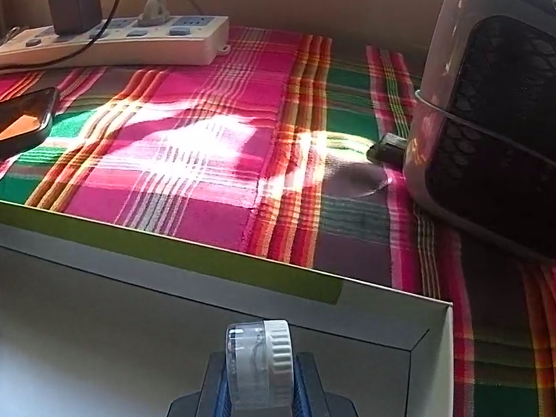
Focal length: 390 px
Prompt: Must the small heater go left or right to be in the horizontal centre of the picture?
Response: Left.

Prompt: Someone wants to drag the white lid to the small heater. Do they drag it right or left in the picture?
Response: Right.

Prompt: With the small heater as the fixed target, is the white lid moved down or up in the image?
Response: Up.

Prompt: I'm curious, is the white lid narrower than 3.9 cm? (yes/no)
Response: Yes.

